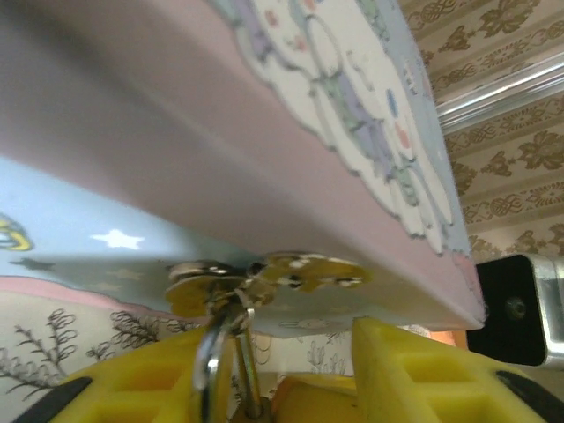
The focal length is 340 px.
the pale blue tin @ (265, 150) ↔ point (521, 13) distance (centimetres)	59.9
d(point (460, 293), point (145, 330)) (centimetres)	8.4
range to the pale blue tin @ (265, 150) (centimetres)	3.5
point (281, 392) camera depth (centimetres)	10.6
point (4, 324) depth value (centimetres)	7.0
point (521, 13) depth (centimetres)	46.4
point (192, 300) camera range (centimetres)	6.7
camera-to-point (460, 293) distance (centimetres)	8.5
